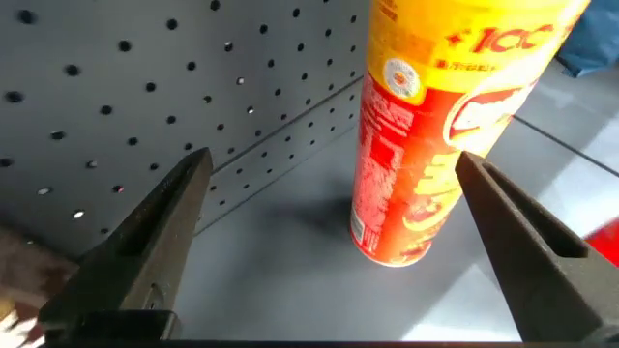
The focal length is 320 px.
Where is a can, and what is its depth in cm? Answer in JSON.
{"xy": [460, 52], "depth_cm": 9.8}
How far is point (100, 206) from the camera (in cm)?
19.1
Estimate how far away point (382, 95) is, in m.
0.129
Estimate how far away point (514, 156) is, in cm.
29.9
